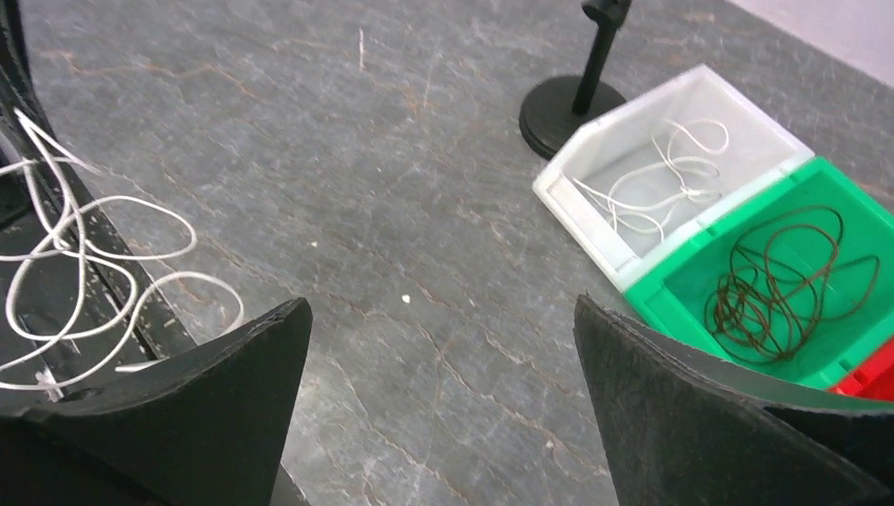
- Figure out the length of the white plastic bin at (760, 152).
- roughly 186 mm
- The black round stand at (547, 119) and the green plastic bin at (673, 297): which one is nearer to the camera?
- the green plastic bin
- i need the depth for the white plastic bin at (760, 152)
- roughly 377 mm
